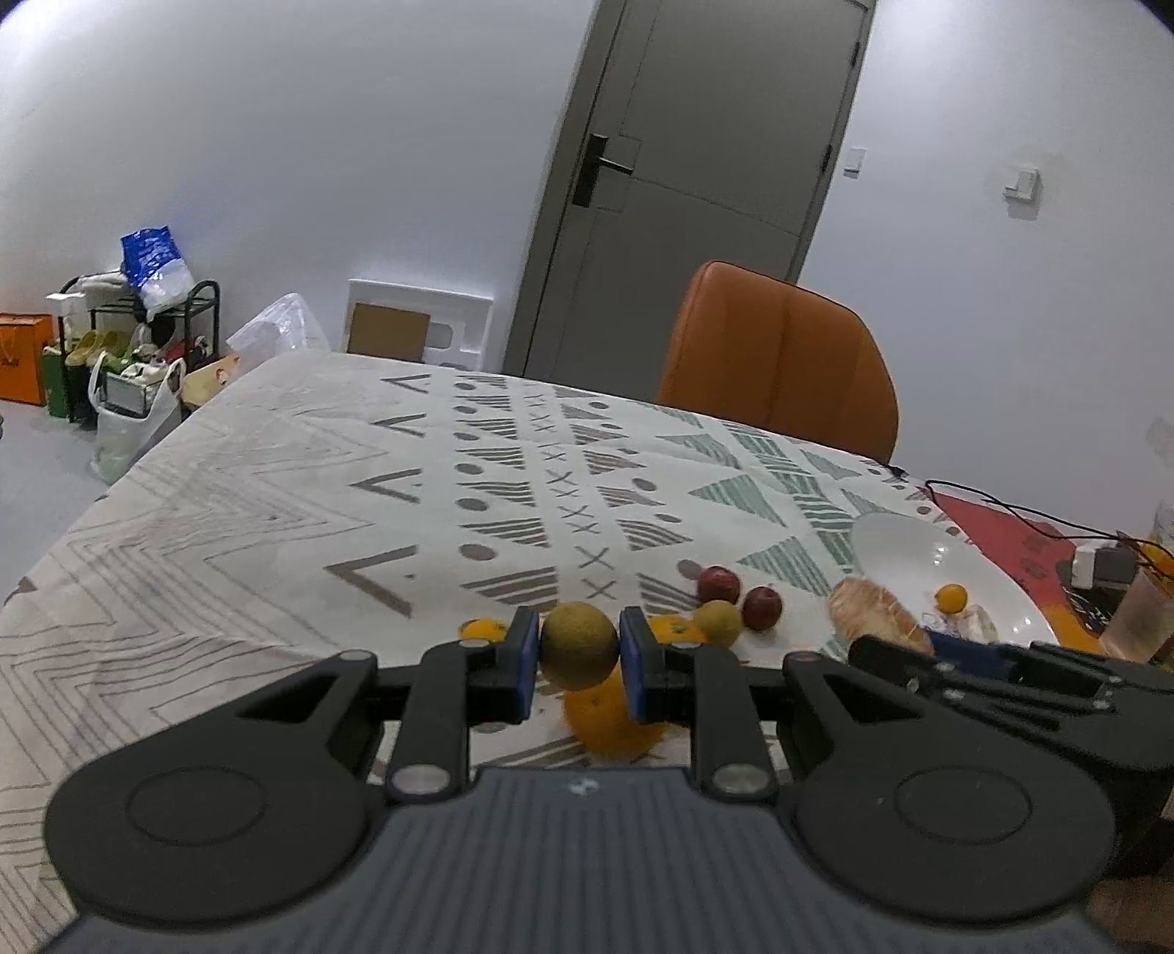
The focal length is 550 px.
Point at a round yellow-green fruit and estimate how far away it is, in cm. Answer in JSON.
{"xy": [577, 647], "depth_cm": 13.1}
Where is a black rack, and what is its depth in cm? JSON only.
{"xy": [202, 299], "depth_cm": 138.6}
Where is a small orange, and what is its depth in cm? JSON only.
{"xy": [596, 717], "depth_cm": 18.8}
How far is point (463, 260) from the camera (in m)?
1.53
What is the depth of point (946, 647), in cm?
18.5
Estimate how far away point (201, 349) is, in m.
1.41
